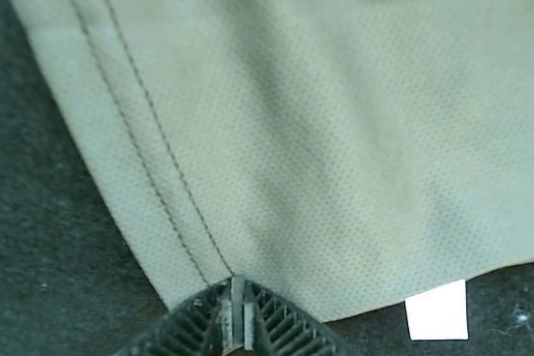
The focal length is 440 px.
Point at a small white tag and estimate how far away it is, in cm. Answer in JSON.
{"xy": [436, 311], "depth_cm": 15.1}
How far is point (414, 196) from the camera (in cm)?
14.7
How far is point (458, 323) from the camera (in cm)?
15.2
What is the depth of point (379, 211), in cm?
14.5
